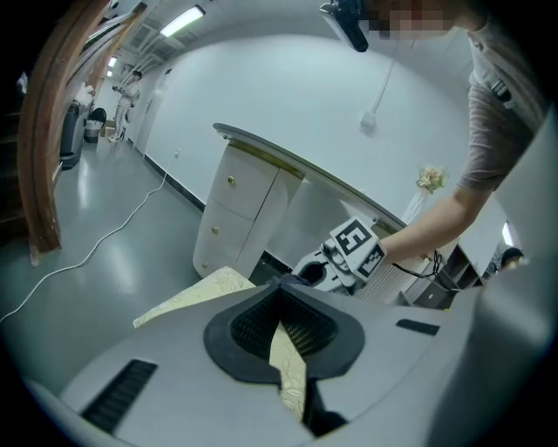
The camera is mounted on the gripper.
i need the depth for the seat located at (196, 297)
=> Maybe 21.0 centimeters.
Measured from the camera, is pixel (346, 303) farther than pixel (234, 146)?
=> no
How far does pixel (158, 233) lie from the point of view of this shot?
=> 73.3 centimeters or so.
